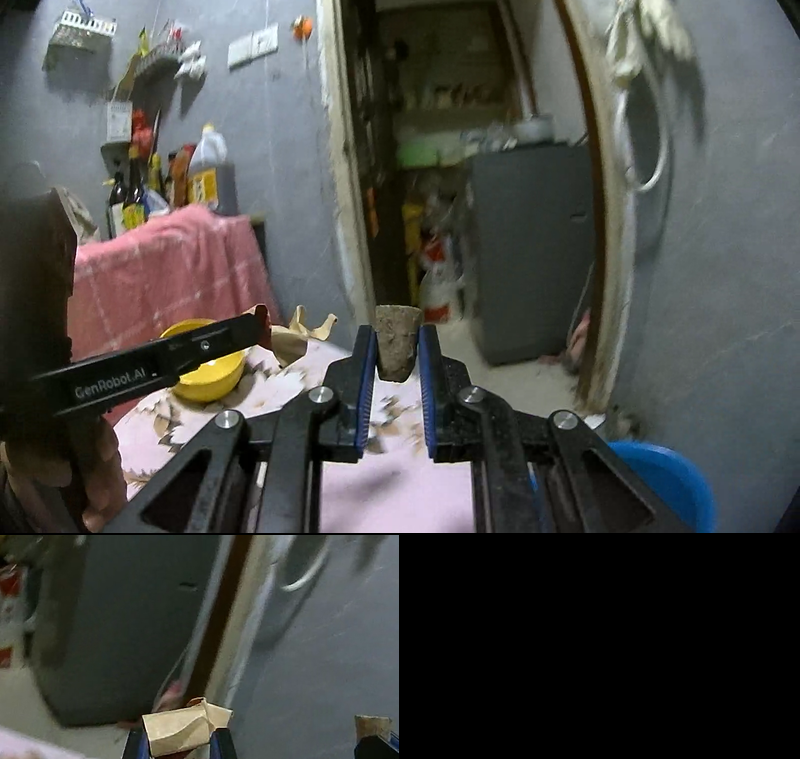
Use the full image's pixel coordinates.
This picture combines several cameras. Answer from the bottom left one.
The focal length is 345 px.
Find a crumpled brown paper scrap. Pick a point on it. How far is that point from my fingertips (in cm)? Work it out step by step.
Where the fingertips would meet: at (174, 741), depth ≈ 13.1 cm
Crumpled brown paper scrap: at (183, 729), depth ≈ 14.8 cm
Forward = object depth − fingertip depth = 14.8 − 13.1 = 1.7 cm
Right of the fingertips ≈ 0.4 cm
Down from the fingertips ≈ -0.1 cm
Distance = √(forward² + right² + down²) = √(1.7² + 0.4² + (-0.1)²) = 1.7 cm
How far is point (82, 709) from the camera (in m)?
1.225
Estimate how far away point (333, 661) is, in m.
0.806
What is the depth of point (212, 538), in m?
1.212
